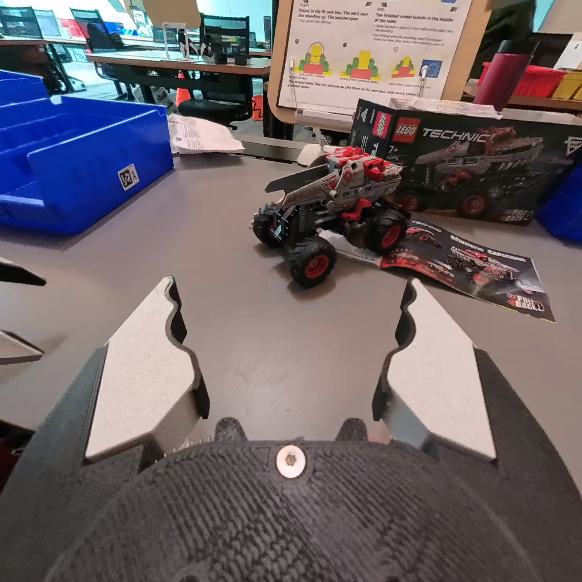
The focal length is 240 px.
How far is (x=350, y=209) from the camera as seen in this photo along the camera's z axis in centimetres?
27.8

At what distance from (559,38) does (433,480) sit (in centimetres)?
319.2

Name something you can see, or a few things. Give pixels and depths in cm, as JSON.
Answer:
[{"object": "booklet", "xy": [466, 271], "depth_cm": 31.6}]

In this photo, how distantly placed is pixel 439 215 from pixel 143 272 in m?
0.465

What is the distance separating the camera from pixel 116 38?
321.7 cm

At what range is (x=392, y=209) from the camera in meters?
0.301

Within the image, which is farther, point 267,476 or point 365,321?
point 365,321

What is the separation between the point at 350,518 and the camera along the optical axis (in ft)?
0.139

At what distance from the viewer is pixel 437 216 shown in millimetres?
420

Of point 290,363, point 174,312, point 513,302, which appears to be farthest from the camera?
point 513,302

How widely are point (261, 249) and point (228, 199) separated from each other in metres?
0.155

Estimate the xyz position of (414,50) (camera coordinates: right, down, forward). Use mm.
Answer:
(205, -401, 407)

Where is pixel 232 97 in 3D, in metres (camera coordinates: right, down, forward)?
(-0.508, -1.693, 2.136)

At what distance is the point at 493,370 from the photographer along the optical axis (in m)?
0.074

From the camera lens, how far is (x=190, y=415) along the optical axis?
6.9cm

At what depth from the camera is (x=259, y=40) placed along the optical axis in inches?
174.06

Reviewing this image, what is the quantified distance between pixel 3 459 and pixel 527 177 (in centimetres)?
64.1

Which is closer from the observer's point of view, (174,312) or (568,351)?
(174,312)
